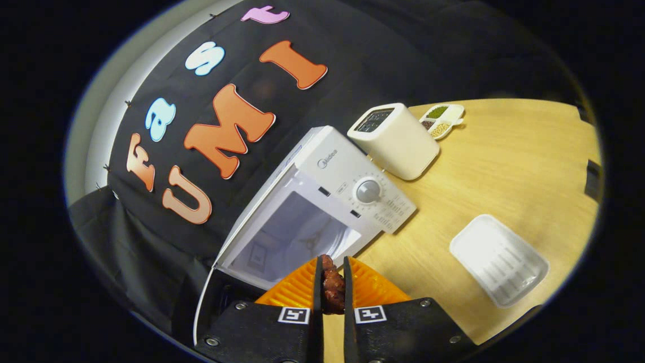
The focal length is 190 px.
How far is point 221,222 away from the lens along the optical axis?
814 mm

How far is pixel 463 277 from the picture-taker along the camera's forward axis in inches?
6.42

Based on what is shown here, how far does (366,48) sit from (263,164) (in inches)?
28.69

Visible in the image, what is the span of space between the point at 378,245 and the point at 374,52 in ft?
2.73

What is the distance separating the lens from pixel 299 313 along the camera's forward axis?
6.1 centimetres

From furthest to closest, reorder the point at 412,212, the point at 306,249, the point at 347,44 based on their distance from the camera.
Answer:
1. the point at 347,44
2. the point at 306,249
3. the point at 412,212

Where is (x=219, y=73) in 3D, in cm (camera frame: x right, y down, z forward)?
(-43.3, -50.9, 55.0)

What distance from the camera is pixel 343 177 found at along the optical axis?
0.26m

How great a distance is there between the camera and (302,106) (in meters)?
0.66

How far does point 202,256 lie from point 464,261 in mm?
1226

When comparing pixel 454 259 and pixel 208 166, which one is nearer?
pixel 454 259

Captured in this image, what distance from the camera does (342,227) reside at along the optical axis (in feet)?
1.36

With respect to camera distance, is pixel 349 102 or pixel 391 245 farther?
pixel 349 102

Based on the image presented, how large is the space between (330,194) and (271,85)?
0.59 m

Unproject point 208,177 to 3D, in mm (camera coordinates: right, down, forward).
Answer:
(-509, -22, 714)

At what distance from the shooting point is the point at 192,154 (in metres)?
0.66

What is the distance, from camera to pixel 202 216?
2.584 ft
